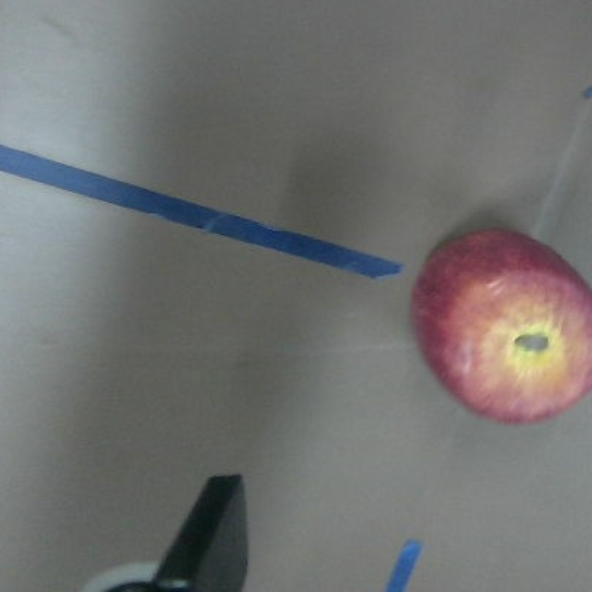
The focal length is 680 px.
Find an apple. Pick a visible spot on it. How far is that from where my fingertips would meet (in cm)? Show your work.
Where the fingertips would meet: at (448, 487), depth: about 16.0 cm
Apple: at (510, 325), depth: about 23.9 cm
Forward = object depth - fingertip depth = 23.9 - 16.0 = 7.9 cm
Right of the fingertips: about 2.8 cm
Down from the fingertips: about -2.9 cm
Straight-line distance = sqrt(forward^2 + right^2 + down^2) = sqrt(7.9^2 + 2.8^2 + (-2.9)^2) = 8.9 cm
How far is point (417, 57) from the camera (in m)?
0.250
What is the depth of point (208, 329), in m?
0.268
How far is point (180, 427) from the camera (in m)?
0.278
